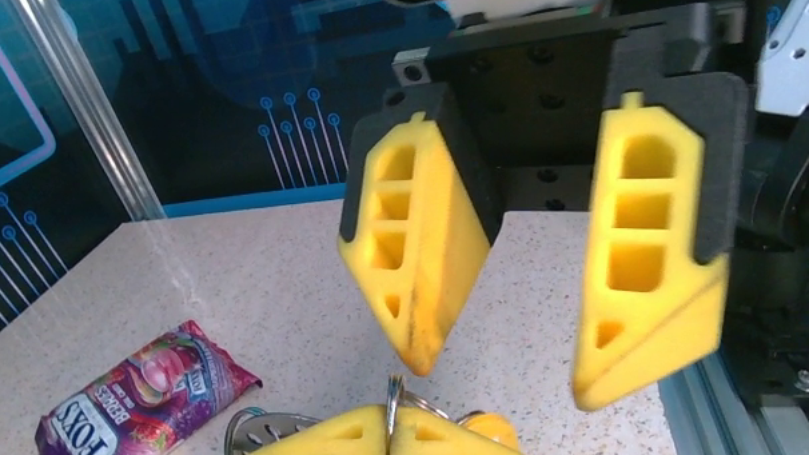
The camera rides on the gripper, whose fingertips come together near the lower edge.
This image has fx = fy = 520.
Question: Identify whether the purple plastic snack packet @ column 110, row 432 is left or right of the gripper in the image.
Answer: Left

Question: How far forward, along the gripper's axis, is the purple plastic snack packet @ column 110, row 432 from the tips of the jaws? Roughly is fine.
Answer: 22 cm

